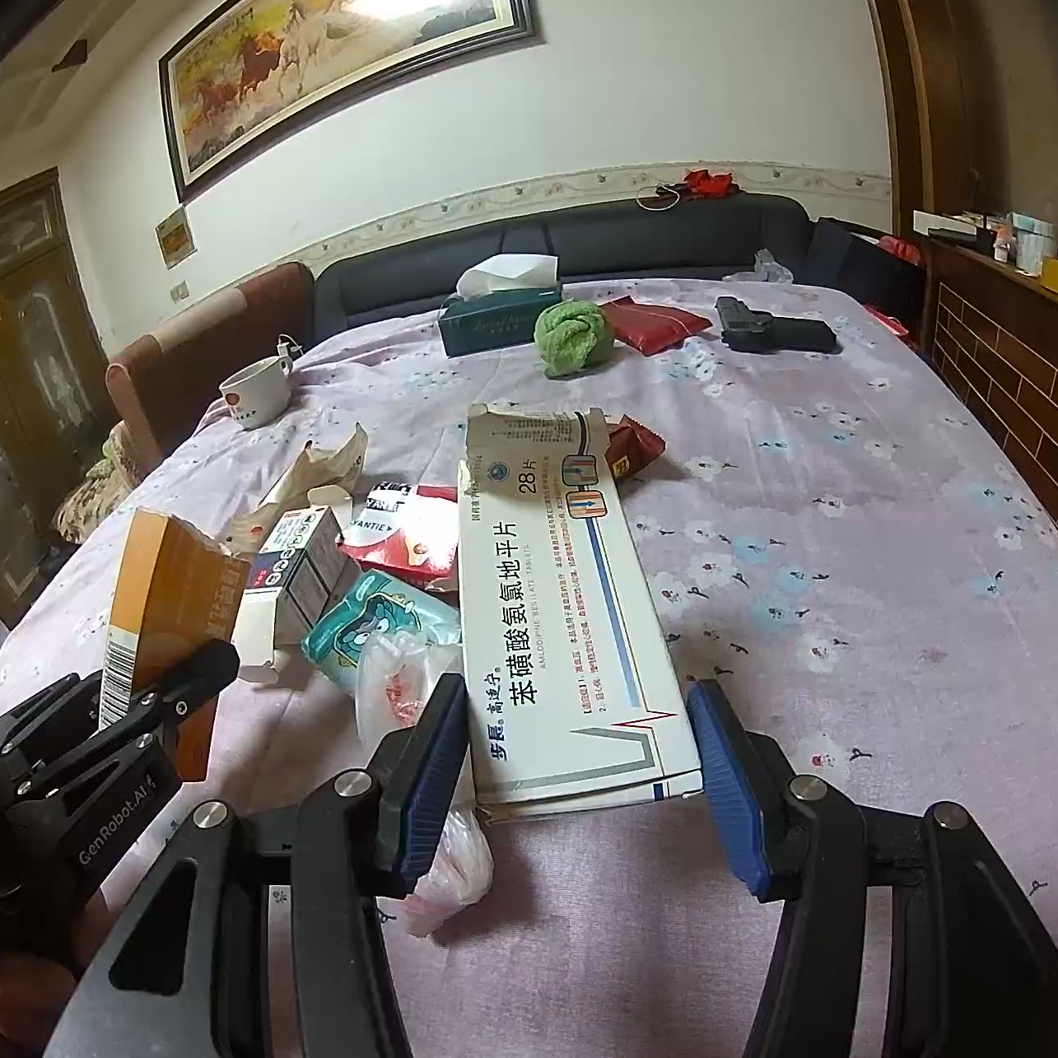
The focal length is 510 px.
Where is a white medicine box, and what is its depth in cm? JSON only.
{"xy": [561, 614], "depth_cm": 12.6}
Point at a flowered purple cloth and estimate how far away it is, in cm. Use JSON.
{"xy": [874, 565], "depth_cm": 21.6}
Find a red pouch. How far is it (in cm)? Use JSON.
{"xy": [656, 322], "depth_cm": 47.8}
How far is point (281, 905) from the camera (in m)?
0.129
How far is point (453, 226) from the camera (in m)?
1.548
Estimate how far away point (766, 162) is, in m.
1.199
